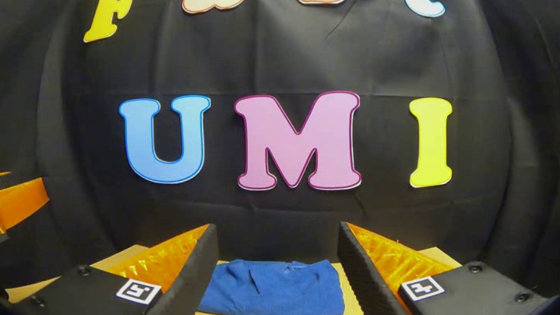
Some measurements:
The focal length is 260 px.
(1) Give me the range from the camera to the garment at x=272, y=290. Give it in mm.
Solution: 602 millimeters, roughly.
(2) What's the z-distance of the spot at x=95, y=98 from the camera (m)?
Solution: Approximately 0.66 meters.
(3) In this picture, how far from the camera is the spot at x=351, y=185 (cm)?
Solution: The depth is 70 centimeters.
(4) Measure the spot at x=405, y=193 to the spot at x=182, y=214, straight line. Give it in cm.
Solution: I'd say 71 centimeters.
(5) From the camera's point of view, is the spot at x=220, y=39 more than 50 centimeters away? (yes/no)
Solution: Yes
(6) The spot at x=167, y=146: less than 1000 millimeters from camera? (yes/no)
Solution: Yes
